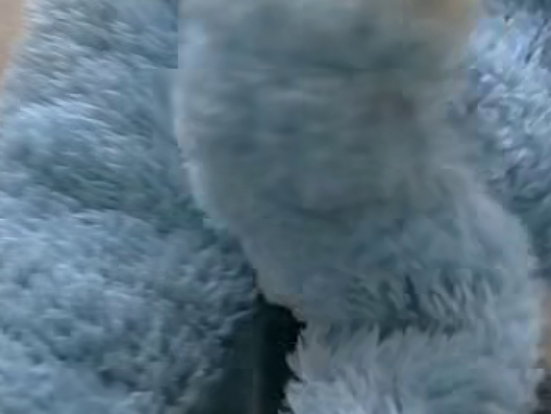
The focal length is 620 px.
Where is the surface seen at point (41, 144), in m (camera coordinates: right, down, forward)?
(-0.033, -0.009, 0.089)

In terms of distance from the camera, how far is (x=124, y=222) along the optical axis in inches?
3.34

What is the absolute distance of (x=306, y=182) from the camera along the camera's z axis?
0.060 metres

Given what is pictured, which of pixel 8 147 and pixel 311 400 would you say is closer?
pixel 311 400

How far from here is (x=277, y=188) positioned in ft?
0.203

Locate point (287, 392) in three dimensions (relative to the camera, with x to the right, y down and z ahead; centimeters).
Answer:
(0.1, 1.9, 6.2)

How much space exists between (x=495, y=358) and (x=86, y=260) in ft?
0.172

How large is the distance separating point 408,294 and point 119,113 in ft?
0.169

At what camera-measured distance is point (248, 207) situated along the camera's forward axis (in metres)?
0.065

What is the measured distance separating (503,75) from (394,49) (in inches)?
1.21

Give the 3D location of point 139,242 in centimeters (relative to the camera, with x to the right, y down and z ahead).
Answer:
(-1.8, 0.5, 8.3)

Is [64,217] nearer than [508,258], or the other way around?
[508,258]

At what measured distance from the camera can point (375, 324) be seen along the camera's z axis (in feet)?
0.205

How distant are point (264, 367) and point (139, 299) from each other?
23 mm

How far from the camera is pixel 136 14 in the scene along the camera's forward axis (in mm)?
95

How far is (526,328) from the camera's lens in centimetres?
6.0

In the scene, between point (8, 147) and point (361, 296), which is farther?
point (8, 147)

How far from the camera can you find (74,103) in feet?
0.302

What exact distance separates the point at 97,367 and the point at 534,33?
0.237 ft

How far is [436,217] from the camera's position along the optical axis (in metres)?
0.062

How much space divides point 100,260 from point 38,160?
19 mm
